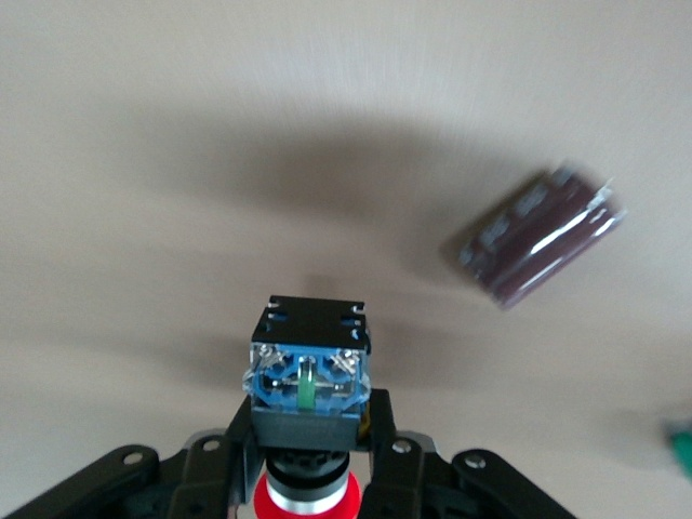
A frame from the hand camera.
Query: Checking: how far is pixel (354, 187) from my camera right now in centimeters? Format: JSON
Result: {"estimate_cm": 17.1}
Query: How far is pixel (493, 78) from where the picture was taken in centimeters? Format: JSON
Result: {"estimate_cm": 15.7}
Query: Range to pixel (34, 64) in centimeters? Format: JSON
Result: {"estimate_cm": 16.0}
Query: What is the Euclidean distance between pixel (493, 78) and pixel (168, 228) in centimeters? Format: JSON
Result: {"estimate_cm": 14.5}
Query: camera to pixel (175, 231) distance pls
(in centimeters) Format: JSON
Result: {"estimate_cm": 17.9}
Query: Report the depth value at pixel (94, 131). (in centimeters) Format: JSON
Result: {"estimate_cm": 16.7}
Query: i need the depth for pixel (211, 197)
(in centimeters) Format: JSON
Result: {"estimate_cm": 17.4}
Query: Guess how far pixel (168, 228) is from the lens. (in centimeters) Format: JSON
Result: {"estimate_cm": 17.9}
